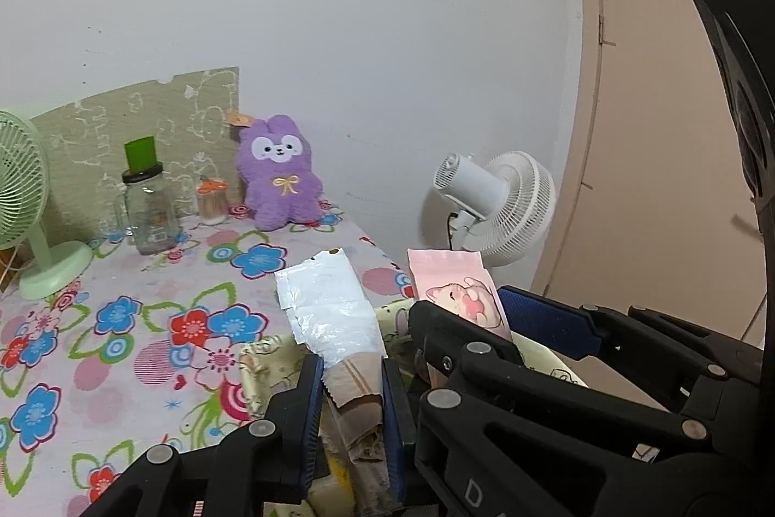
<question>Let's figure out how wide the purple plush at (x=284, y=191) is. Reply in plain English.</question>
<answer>The true width of the purple plush at (x=284, y=191) is 12.1 cm.</answer>
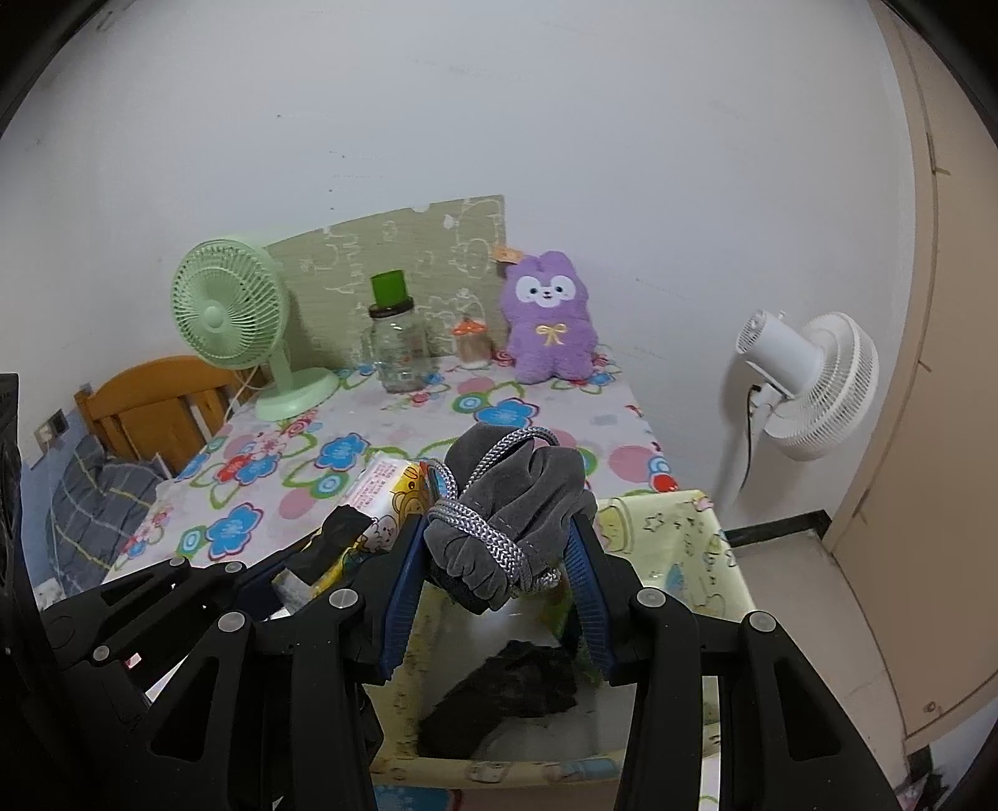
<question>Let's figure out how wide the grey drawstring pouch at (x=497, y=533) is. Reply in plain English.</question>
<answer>The true width of the grey drawstring pouch at (x=497, y=533) is 4.3 cm.</answer>
